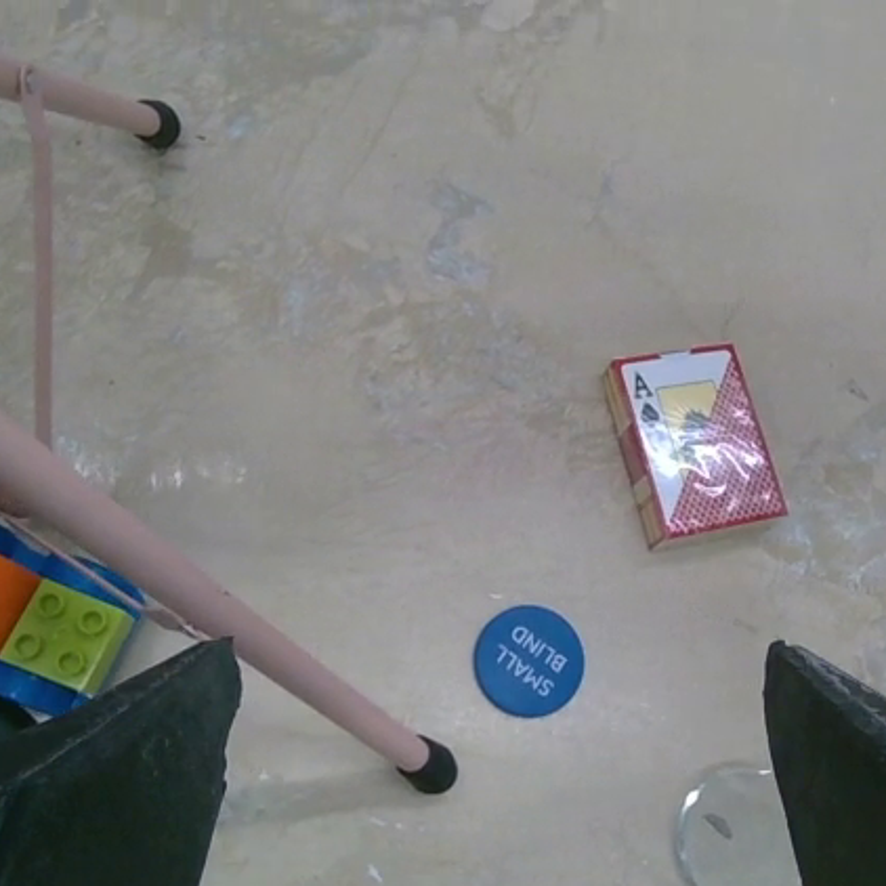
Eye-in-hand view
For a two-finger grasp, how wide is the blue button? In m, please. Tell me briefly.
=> Something like 0.049 m.
